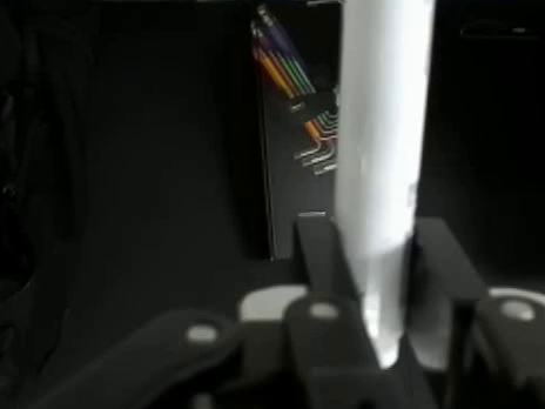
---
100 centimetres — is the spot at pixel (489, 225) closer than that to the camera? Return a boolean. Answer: True
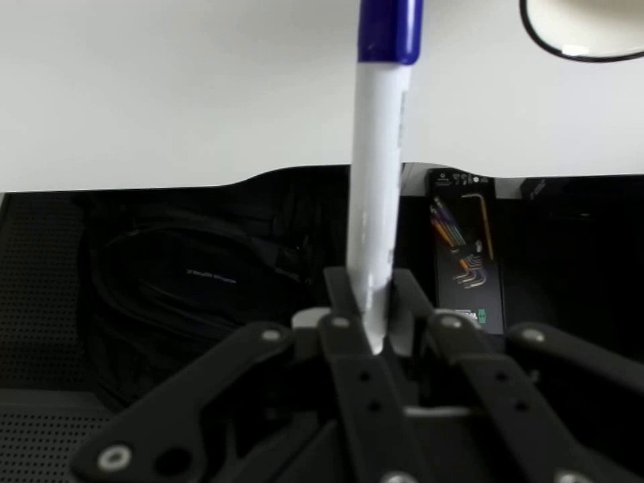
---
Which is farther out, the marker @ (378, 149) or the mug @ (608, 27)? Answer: The mug.
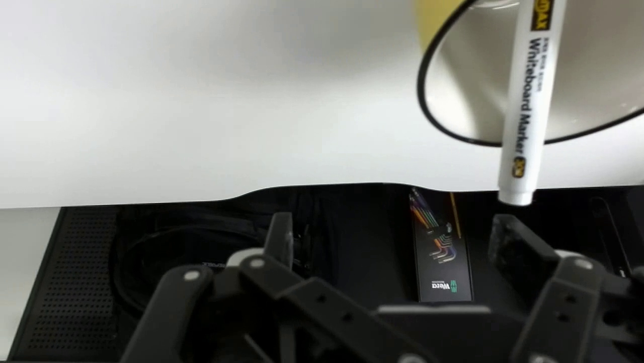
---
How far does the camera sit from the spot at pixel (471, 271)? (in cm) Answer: 64.5 centimetres.
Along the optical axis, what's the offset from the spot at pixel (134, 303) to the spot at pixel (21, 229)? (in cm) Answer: 29.2 centimetres.
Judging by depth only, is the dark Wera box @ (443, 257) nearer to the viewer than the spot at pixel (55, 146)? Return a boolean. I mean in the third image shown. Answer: False
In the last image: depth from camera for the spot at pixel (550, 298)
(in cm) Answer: 9.1 centimetres.
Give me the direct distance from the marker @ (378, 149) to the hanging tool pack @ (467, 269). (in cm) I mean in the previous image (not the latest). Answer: 62.7 centimetres.
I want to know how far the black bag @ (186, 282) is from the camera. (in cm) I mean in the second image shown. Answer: 56.4 centimetres.
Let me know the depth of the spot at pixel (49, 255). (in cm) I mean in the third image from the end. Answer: 57.8 centimetres.
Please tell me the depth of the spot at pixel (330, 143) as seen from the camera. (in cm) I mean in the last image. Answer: 31.9 centimetres.
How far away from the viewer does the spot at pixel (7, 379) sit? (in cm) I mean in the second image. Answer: 67.3 centimetres.
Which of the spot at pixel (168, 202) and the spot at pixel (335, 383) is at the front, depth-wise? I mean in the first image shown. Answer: The spot at pixel (335, 383).
